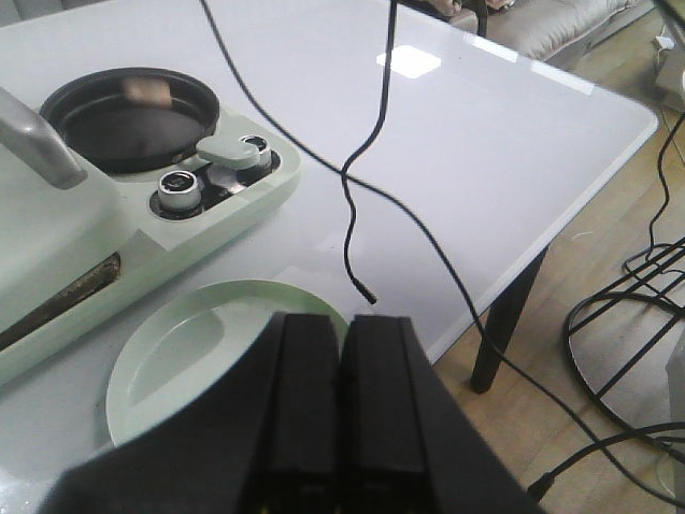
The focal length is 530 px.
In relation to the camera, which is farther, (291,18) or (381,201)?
(291,18)

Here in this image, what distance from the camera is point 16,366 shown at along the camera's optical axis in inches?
14.23

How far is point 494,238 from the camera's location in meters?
0.551

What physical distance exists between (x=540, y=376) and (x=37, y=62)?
125.8cm

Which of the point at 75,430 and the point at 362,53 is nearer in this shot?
the point at 75,430

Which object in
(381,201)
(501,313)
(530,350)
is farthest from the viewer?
(530,350)

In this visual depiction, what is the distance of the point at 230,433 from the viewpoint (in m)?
0.072

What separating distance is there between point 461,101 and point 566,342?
35.95 inches

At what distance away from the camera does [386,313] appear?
1.551ft

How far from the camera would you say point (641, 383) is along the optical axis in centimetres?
136.5

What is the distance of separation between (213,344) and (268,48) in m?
0.542

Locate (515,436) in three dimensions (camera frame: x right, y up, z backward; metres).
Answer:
(0.400, -0.412, -1.247)

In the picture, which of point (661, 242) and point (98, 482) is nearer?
point (98, 482)

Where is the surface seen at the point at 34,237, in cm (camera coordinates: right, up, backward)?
(-19.8, 1.3, -34.2)

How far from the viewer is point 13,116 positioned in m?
0.361

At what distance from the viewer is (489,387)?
1307mm

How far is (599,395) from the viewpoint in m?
1.311

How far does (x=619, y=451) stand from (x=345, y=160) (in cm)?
105.3

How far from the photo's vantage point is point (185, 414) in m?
0.076

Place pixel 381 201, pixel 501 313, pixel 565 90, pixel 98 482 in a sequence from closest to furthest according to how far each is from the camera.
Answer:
pixel 98 482 < pixel 381 201 < pixel 565 90 < pixel 501 313

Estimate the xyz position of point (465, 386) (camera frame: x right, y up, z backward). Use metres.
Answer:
(0.303, -0.319, -1.323)

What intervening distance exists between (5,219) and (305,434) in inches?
13.94

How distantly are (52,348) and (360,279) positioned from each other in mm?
256
